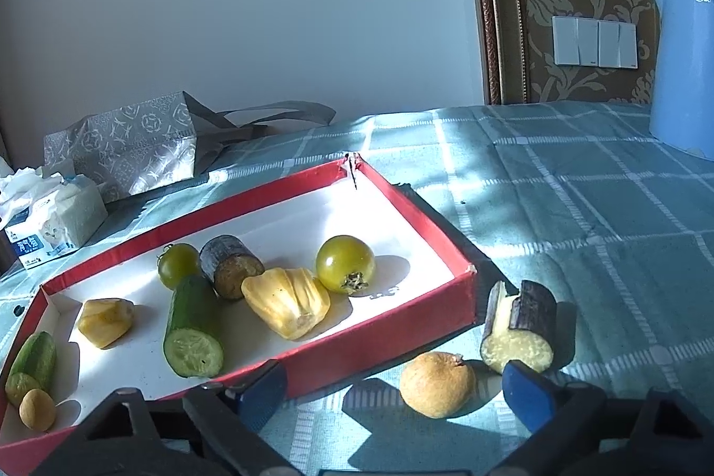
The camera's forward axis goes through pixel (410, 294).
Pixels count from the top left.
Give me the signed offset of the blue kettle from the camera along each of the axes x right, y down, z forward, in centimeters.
(36.9, -18.5, 32.5)

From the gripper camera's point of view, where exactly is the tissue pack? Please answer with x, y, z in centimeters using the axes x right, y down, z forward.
(-39.8, -5.7, 33.9)

